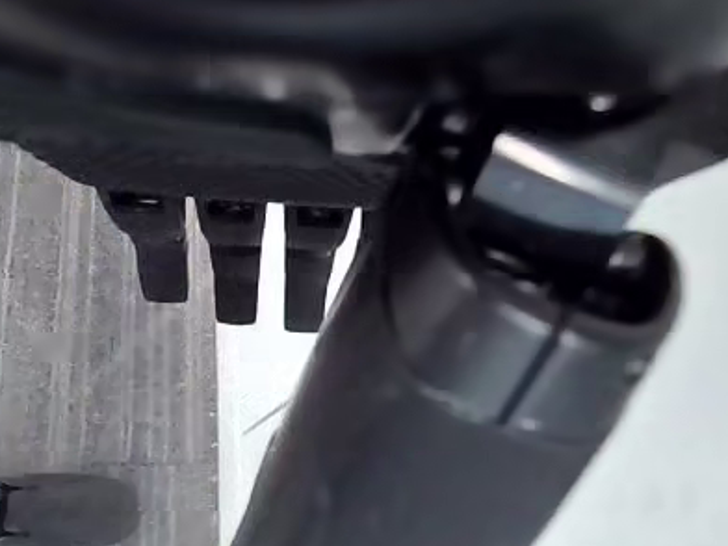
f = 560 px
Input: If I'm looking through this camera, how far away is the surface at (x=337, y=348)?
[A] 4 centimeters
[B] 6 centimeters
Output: [B] 6 centimeters
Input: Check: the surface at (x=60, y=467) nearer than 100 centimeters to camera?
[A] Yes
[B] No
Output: [A] Yes
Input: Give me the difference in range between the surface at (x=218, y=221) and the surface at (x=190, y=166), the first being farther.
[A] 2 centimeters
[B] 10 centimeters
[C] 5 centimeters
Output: [C] 5 centimeters
